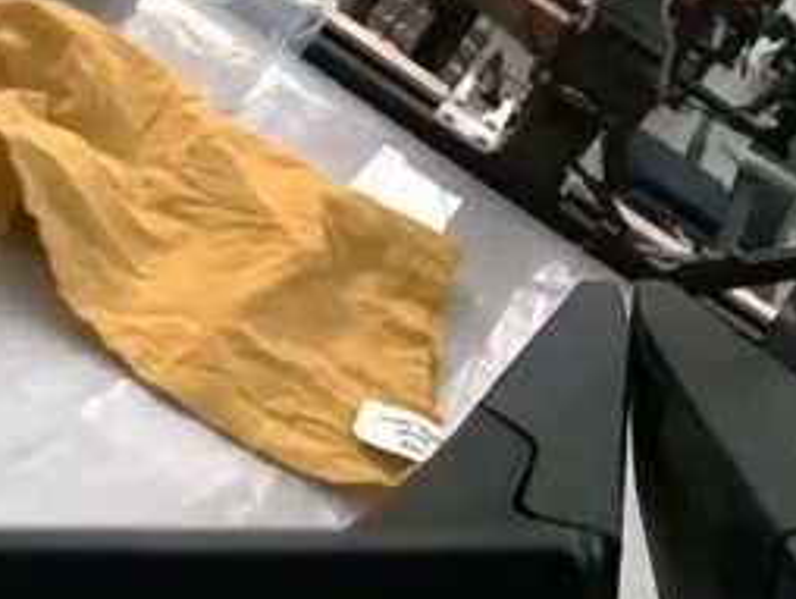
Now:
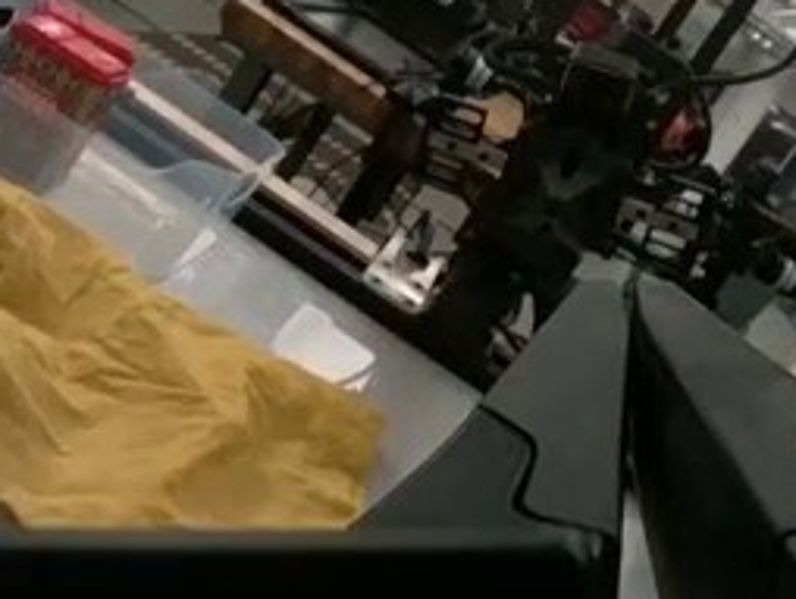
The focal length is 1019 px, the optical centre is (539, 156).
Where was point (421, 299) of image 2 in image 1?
[494, 138]
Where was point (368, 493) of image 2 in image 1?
[444, 329]
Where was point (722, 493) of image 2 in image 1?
on the gripper
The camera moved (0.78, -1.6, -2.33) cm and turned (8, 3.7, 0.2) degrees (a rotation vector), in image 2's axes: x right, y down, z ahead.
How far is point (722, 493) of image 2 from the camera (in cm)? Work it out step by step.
In image 1: it moves with the camera, so can't triangulate
Depth ~ 6.9 cm
